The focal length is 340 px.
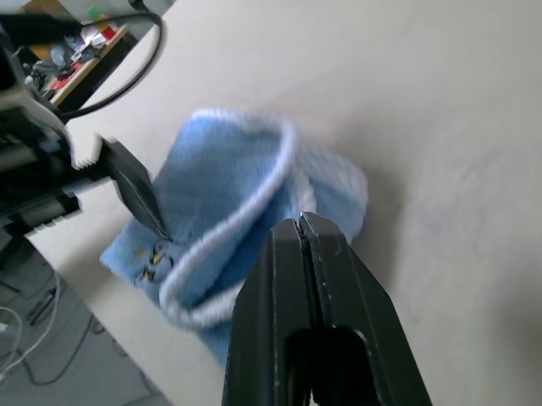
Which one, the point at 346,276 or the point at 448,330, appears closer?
the point at 346,276

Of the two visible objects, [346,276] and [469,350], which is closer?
[346,276]

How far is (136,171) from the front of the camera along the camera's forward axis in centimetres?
18.3

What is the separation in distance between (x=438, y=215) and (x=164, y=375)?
6.77 inches

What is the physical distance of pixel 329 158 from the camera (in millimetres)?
175

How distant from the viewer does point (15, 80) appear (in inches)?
6.04

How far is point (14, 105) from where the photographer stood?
15.5cm

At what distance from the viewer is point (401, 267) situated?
15.9 cm

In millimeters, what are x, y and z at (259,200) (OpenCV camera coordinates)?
(-5, -2, 160)

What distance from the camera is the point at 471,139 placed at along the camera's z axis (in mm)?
176

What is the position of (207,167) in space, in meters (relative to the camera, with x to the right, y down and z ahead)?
(-0.038, -0.022, 0.203)

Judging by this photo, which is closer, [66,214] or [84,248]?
[66,214]

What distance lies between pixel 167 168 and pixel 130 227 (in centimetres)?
4.5

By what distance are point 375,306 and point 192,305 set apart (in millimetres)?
110

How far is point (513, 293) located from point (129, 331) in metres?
0.220

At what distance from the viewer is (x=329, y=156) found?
6.94 inches

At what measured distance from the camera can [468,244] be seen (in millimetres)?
149

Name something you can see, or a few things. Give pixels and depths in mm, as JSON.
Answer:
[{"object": "towel", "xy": [228, 178], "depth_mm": 194}]
